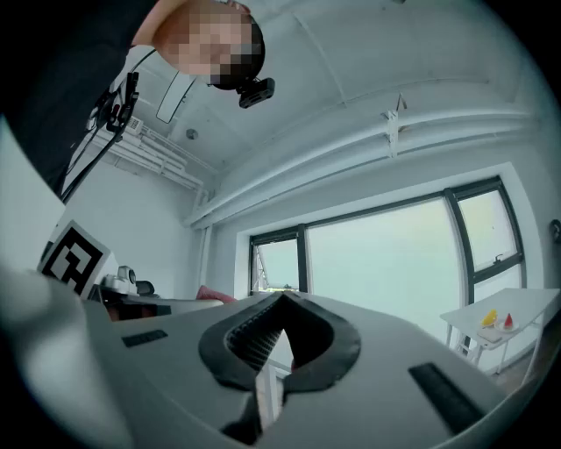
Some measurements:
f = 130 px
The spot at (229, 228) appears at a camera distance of 2.06 m.
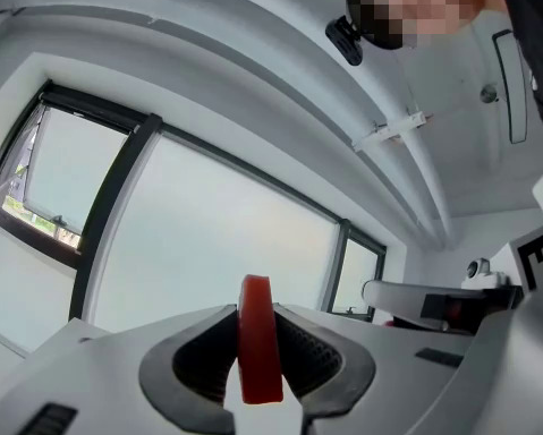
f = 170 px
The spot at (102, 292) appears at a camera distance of 0.61 m.
